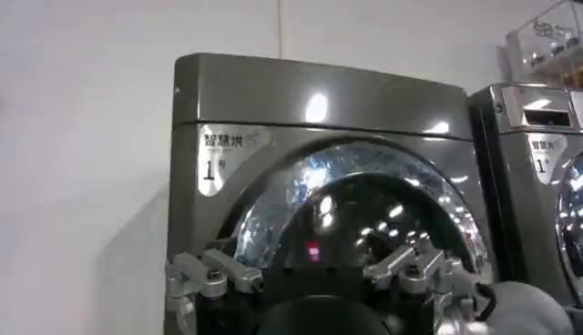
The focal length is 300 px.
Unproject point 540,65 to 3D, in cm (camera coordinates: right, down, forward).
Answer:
(158.8, -67.5, 191.0)

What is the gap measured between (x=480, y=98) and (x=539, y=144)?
7.15 inches

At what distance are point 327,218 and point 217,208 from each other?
226 mm

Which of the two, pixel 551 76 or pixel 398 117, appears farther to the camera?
pixel 551 76

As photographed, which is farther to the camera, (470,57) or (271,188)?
(470,57)

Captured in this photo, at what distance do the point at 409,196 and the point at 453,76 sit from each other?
1665 mm

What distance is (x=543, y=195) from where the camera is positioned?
717 mm

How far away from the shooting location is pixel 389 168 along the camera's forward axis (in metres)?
0.57

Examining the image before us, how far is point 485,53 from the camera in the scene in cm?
206.5

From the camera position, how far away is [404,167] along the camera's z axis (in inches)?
22.76

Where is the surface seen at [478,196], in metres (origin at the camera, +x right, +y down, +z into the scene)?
(0.416, 0.055, 0.668)

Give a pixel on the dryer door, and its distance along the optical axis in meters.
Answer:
(364, 209), 0.612 meters

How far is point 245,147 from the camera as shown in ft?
1.69

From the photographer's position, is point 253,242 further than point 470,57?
No

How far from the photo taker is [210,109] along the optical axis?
0.51 meters

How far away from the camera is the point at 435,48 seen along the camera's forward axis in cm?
192.9

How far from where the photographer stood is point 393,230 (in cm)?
61.4

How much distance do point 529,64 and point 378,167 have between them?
85.70 inches
